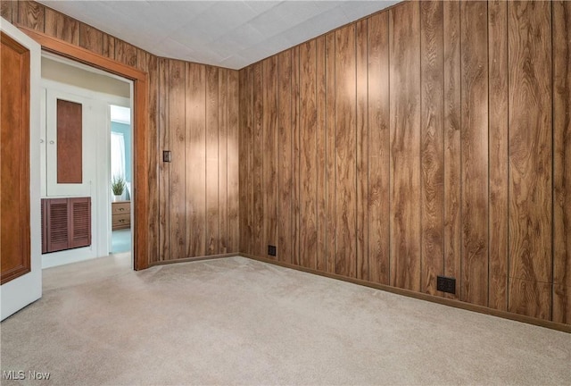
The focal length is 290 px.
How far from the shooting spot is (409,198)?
8.32ft

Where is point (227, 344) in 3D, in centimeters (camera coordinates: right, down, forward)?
(-35, 90, 174)

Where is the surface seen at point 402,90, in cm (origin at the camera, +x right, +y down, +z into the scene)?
(103, -89, 256)

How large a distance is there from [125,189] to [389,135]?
22.3 ft

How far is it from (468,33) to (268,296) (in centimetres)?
264

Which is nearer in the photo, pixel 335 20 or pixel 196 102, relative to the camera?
pixel 335 20

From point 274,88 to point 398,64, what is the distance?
153cm

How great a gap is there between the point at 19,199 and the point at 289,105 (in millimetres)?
2645

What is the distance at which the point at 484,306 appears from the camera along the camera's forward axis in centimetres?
219

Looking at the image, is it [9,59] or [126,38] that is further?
[126,38]

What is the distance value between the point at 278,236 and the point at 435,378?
2.35 metres

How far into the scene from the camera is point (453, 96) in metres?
2.31

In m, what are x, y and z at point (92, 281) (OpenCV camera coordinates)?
(-1.95, 0.90, 2.95)

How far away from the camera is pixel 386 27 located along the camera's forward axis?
8.64 ft

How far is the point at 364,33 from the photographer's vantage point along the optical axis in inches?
109

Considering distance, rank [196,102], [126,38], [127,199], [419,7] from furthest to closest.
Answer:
1. [127,199]
2. [196,102]
3. [126,38]
4. [419,7]

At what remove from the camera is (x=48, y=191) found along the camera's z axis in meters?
3.63

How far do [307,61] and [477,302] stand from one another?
2788 millimetres

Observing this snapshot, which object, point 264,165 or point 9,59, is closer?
point 9,59

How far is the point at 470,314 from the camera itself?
216 cm

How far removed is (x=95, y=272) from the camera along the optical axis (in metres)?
3.33

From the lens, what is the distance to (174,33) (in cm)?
302

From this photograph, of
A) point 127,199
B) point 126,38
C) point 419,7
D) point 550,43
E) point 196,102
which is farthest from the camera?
point 127,199
